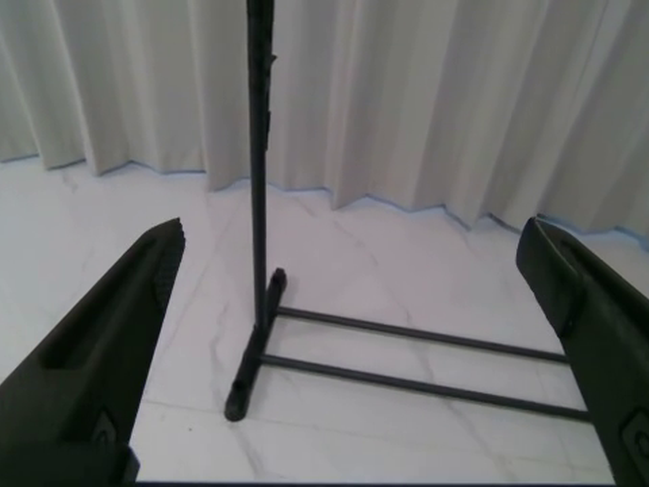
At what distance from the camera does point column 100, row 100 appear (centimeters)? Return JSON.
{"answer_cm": 130.8}

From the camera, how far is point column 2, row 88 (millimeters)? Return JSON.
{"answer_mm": 1297}

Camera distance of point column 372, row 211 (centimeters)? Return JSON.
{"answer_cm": 140.7}

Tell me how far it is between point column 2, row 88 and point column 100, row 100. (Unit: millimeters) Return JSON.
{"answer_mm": 303}

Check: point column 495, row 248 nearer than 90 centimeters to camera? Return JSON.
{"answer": false}

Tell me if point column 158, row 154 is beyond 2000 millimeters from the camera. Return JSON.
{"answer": false}

